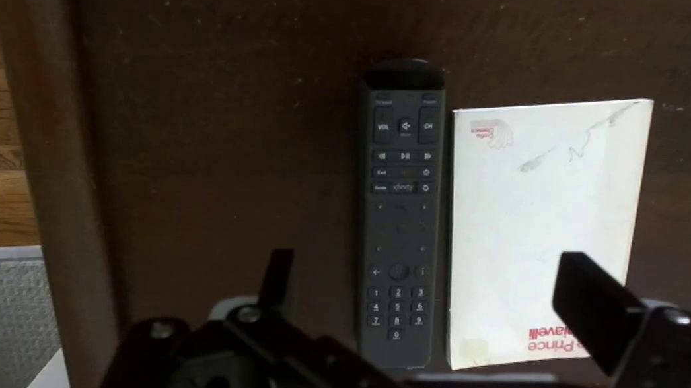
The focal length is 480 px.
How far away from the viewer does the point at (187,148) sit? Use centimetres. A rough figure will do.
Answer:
The point at (187,148) is at a depth of 31 cm.
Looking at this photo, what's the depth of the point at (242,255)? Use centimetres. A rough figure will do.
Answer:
Relative to the camera, the point at (242,255) sits at a depth of 33 cm.
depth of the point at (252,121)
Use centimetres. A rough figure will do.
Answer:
The point at (252,121) has a depth from the camera of 31 cm.
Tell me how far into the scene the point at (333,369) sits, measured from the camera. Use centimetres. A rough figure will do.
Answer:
Along the camera's viewing axis, the point at (333,369) is 9 cm out.
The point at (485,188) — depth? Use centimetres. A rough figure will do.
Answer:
Relative to the camera, the point at (485,188) sits at a depth of 32 cm.
